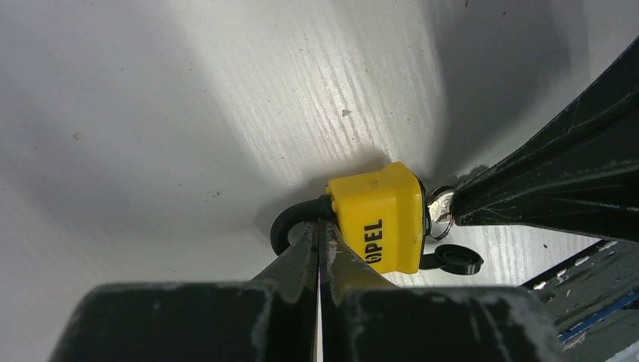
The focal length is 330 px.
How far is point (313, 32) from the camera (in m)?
0.13
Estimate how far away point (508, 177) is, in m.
0.13
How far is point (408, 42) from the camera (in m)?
0.14
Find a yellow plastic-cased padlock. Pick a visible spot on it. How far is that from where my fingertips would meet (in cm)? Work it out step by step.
Where the fingertips would meet: pixel (320, 222), depth: about 14.9 cm
Yellow plastic-cased padlock: pixel (378, 197), depth: about 12.7 cm
Ahead = object depth - fingertip depth = 12.7 - 14.9 = -2.2 cm
Right of the fingertips: about 2.3 cm
Down from the fingertips: about -1.2 cm
Total distance = sqrt(ahead^2 + right^2 + down^2) = sqrt((-2.2)^2 + 2.3^2 + (-1.2)^2) = 3.4 cm
